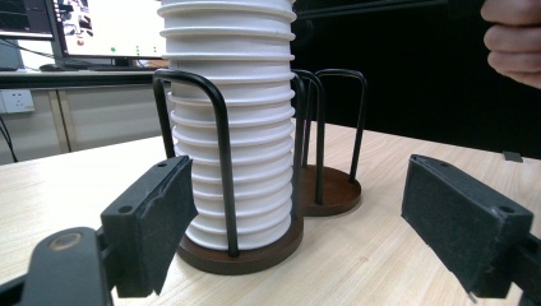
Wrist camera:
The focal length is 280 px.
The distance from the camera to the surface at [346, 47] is 1.202 m.
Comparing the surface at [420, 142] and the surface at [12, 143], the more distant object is the surface at [12, 143].
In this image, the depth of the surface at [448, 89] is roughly 0.896 m.
